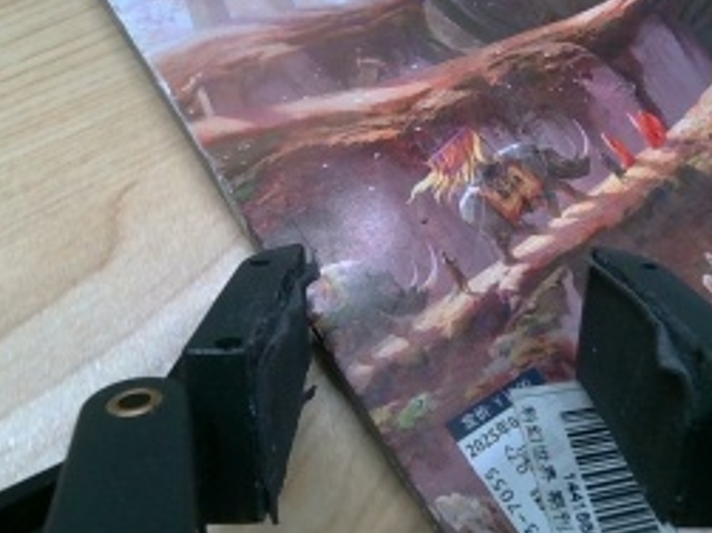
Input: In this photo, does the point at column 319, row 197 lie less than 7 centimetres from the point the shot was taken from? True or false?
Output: False
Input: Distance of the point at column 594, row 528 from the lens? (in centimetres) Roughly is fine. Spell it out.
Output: Eight centimetres
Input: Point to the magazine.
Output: column 577, row 103
